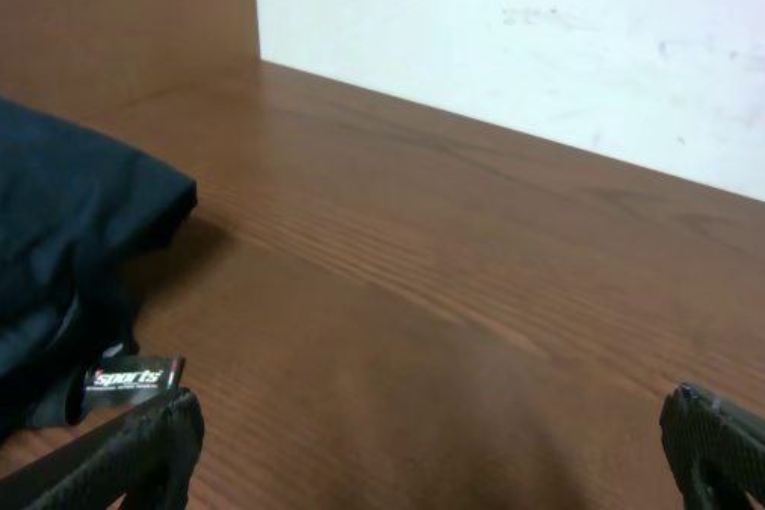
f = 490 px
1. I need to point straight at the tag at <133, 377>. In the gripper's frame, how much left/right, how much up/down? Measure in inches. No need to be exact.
7 inches to the left; 5 inches down
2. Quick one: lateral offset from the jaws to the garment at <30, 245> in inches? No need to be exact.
8 inches to the left
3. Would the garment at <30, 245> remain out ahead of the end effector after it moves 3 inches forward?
yes
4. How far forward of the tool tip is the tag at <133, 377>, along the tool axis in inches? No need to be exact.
~5 inches
